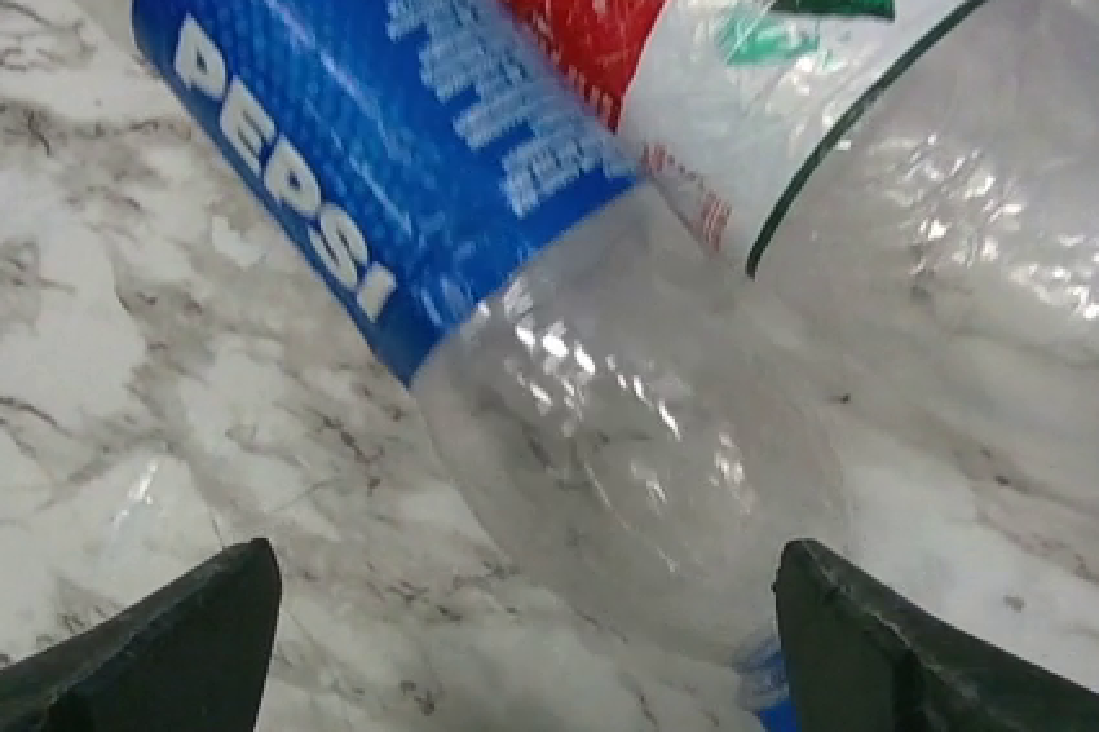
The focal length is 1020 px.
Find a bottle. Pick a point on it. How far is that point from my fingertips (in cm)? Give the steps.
Where the fingertips would meet: at (521, 567), depth ≈ 14.9 cm
Bottle: at (859, 102), depth ≈ 15.6 cm
Forward = object depth − fingertip depth = 15.6 − 14.9 = 0.7 cm
Right of the fingertips ≈ 5.2 cm
Down from the fingertips ≈ -7.1 cm
Distance = √(forward² + right² + down²) = √(0.7² + 5.2² + (-7.1)²) = 8.8 cm
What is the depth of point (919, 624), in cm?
10.6
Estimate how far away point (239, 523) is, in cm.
21.0
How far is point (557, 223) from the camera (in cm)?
14.9
